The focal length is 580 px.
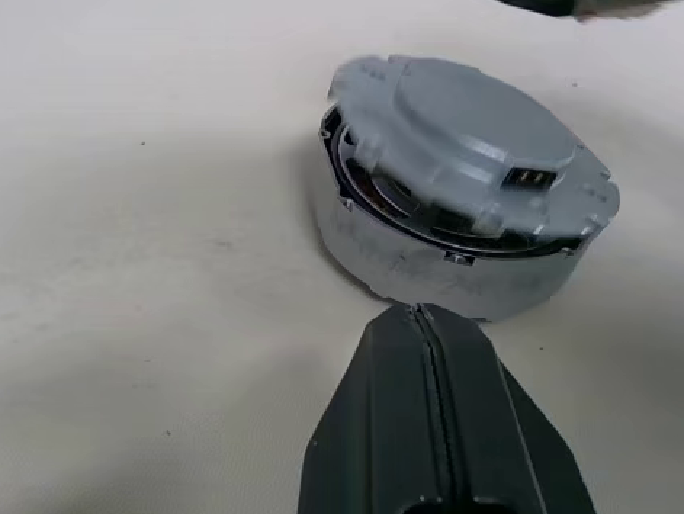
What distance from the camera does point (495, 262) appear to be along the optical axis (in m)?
0.145

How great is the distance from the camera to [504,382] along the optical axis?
2.65 inches

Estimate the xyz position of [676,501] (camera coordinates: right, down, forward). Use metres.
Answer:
(0.088, 0.064, 0.143)

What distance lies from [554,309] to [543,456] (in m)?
0.122

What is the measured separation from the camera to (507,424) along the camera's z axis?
0.062 metres

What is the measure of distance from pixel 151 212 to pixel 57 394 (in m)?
0.063

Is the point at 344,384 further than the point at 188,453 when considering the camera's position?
No

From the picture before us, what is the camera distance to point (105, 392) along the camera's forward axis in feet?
0.426

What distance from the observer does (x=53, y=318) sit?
141 mm

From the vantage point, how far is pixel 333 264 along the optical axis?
6.85 inches

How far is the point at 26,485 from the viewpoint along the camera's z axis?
11.2cm

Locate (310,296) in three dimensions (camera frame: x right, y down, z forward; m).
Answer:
(-0.009, 0.011, 0.163)

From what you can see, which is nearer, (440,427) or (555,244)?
(440,427)

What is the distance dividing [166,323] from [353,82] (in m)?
0.087

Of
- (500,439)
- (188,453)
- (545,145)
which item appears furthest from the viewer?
(545,145)

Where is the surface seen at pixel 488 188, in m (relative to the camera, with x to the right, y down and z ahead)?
(0.038, -0.018, 0.147)

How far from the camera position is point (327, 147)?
0.165 metres

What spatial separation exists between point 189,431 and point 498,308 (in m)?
0.088

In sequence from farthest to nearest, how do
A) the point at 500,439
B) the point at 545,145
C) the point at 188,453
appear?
the point at 545,145
the point at 188,453
the point at 500,439

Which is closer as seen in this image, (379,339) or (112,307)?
(379,339)

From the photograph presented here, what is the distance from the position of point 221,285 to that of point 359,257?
39 millimetres

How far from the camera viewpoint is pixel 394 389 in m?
0.066

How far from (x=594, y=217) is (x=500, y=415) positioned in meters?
0.107
